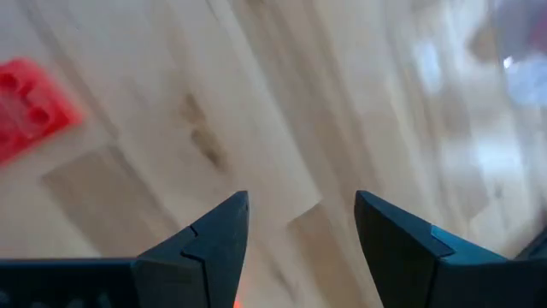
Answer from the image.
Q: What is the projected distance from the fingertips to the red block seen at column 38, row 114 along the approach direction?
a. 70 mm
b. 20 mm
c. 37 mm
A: b. 20 mm
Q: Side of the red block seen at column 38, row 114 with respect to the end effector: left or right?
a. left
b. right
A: a. left
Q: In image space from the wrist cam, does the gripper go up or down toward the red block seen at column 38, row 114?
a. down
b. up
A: b. up
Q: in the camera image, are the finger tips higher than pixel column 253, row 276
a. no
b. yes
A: b. yes
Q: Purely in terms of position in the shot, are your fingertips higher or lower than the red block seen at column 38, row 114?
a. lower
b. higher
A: a. lower
